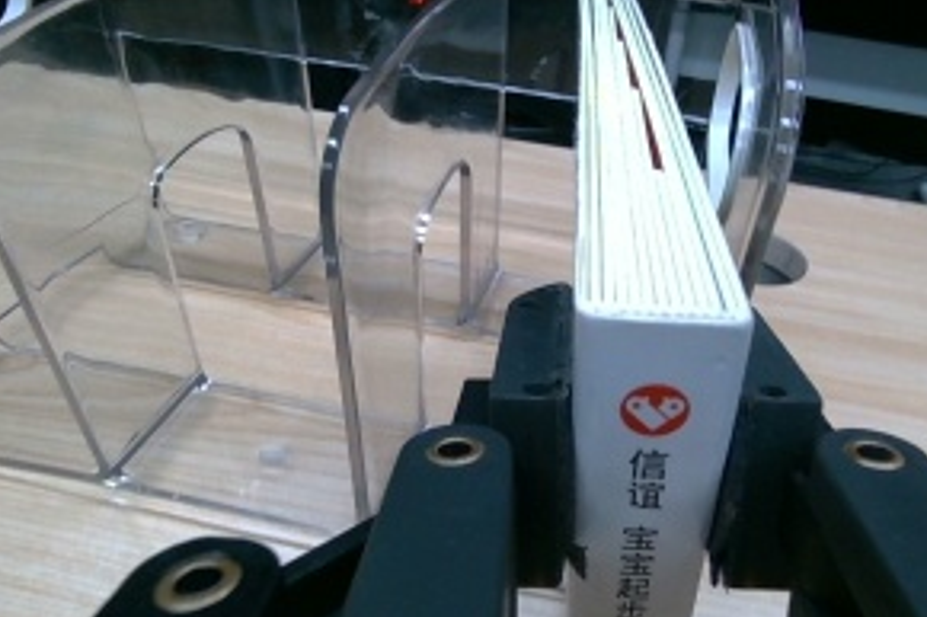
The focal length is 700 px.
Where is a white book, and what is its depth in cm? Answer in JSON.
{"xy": [653, 276], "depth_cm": 7.1}
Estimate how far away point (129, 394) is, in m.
0.20
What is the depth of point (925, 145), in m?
1.74
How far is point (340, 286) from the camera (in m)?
0.15
